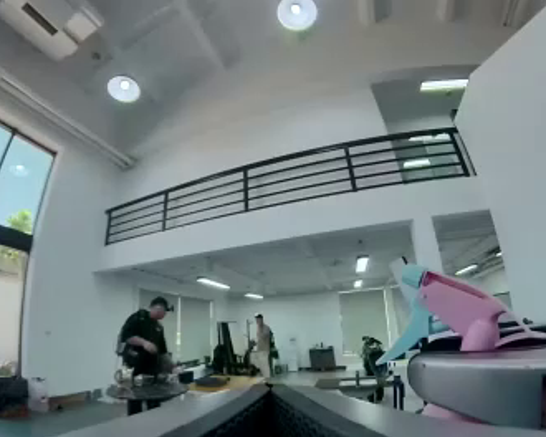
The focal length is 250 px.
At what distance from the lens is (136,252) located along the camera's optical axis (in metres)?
3.244

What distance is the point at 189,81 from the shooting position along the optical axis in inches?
160.45

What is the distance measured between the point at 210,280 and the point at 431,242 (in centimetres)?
348.2

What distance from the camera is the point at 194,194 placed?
343.3 cm

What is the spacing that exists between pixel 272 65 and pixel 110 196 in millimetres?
3508

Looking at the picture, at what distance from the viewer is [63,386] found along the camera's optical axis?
7.645 ft

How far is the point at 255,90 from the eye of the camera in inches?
145.66

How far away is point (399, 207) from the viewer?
2.387 m

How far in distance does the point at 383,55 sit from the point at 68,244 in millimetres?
5304

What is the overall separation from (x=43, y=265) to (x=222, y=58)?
4163mm

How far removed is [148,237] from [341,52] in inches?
151.59

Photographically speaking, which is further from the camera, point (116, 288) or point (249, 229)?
point (116, 288)

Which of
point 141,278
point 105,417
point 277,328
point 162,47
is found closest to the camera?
point 105,417

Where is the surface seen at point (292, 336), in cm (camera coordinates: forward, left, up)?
(591.0, -50.3, -302.6)

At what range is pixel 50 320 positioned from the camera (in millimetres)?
2538

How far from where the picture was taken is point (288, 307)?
6244 mm

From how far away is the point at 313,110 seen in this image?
3.409 metres

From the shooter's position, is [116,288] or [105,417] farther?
[116,288]

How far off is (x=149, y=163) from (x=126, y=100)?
1.177 metres

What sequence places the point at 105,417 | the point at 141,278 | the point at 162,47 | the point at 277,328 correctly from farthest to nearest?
the point at 277,328 > the point at 141,278 > the point at 162,47 > the point at 105,417

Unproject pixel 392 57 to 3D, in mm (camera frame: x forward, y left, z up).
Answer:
(3127, -1654, 2316)

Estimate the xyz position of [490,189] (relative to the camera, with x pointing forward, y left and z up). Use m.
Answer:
(2.060, -2.146, 0.368)

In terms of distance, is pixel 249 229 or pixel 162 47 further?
pixel 162 47
